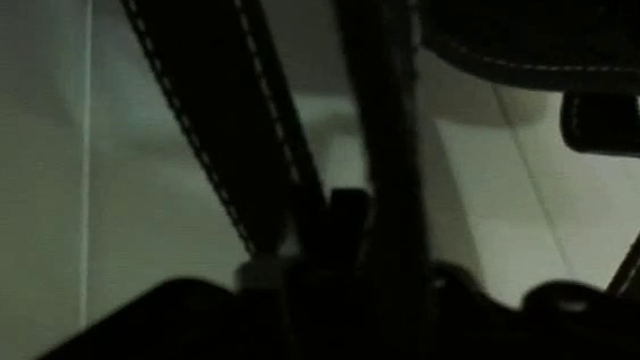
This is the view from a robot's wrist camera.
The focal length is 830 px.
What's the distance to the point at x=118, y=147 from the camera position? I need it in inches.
Roughly 13.3 in.

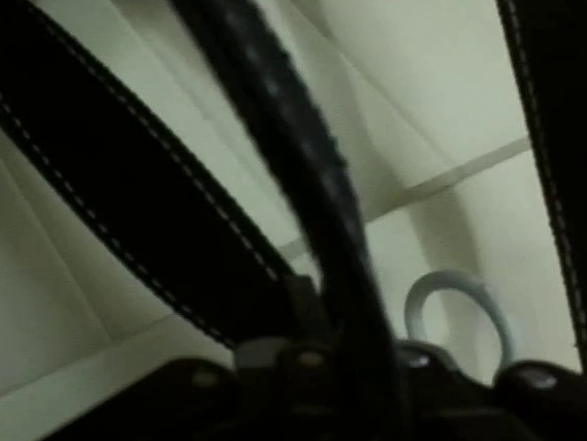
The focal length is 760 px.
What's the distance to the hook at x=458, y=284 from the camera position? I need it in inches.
Roughly 11.1 in.

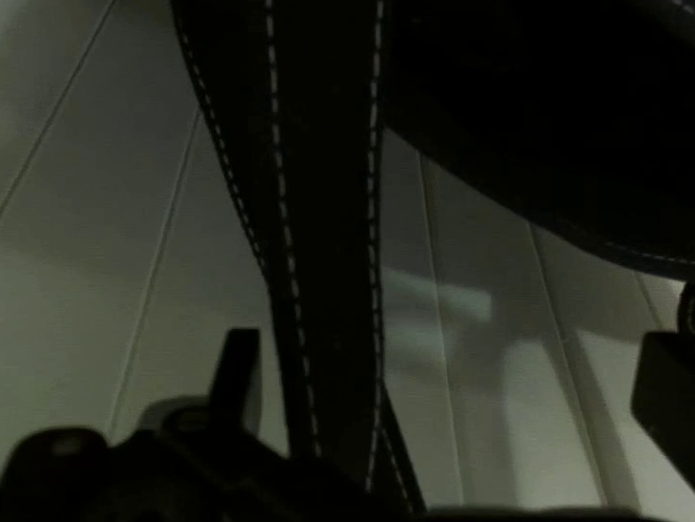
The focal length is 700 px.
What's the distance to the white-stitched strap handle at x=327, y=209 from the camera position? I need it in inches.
Roughly 6.0 in.

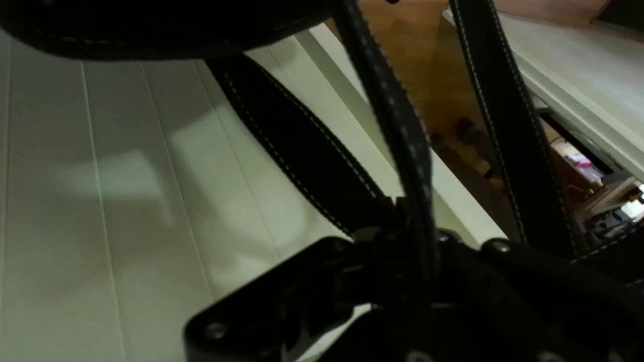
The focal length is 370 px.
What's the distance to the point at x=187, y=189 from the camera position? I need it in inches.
Roughly 18.3 in.

